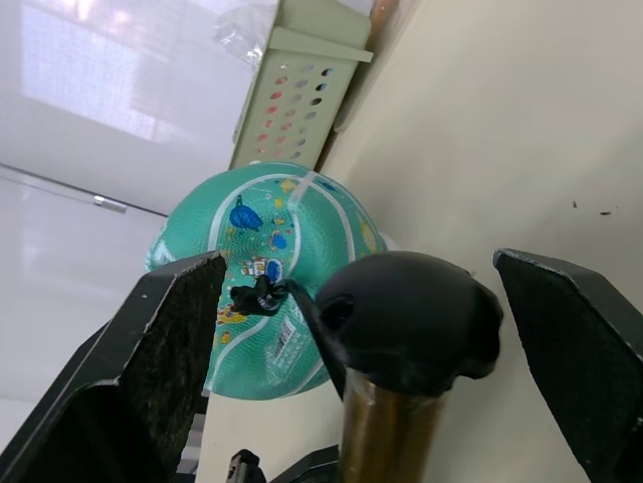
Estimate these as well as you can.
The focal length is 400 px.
### Which of the surface at [209, 259] and the surface at [362, 31] is at the front, depth-wise?
The surface at [209, 259]

### Which of the surface at [408, 44] and the surface at [277, 254] is at the front, depth-wise?
The surface at [277, 254]

### Which of the surface at [288, 330] and the surface at [466, 290] is at the front, depth-wise?
The surface at [466, 290]

### what depth is the surface at [218, 368] at
Use centimeters. Write numbers in words.
Twenty-six centimetres

### What's the distance between the surface at [209, 259] and the surface at [408, 44]? Use centimeters. Write numbers in words.
Thirty-six centimetres

